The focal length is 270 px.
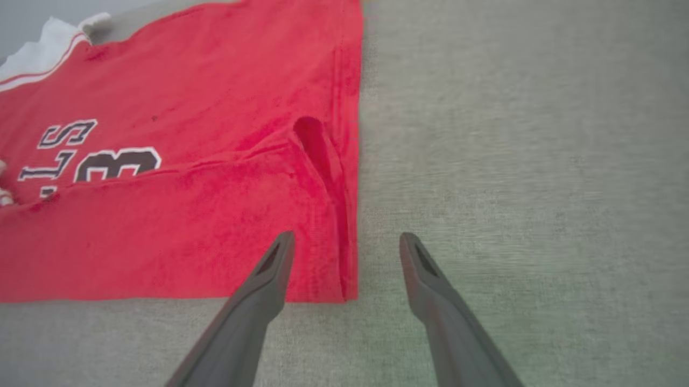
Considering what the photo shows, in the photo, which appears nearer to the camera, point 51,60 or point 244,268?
point 244,268

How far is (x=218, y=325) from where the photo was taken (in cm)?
6.5

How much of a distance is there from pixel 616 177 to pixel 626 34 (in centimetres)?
10.4

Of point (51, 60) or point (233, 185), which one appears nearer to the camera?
point (233, 185)

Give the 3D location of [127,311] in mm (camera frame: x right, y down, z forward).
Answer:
(-135, 74, 162)

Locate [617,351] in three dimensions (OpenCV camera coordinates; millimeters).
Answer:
(124, 72, 113)

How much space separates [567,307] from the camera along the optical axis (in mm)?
121

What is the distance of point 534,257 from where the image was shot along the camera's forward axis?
128 millimetres

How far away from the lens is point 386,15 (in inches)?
7.53

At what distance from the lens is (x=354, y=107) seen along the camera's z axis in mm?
165

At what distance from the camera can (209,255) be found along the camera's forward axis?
6.15 inches

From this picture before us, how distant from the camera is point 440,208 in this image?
0.143 m

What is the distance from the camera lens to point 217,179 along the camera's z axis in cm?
16.6

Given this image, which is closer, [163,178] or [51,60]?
[163,178]

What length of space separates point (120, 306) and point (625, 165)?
302mm

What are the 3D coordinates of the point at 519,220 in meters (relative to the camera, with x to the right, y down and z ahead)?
(0.090, 0.014, 0.134)

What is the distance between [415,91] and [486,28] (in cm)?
6.8

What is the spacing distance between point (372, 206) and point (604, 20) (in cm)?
19.8

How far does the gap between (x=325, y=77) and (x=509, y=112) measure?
112mm

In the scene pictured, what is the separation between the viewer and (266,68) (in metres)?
0.190

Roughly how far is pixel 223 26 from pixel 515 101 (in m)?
0.223
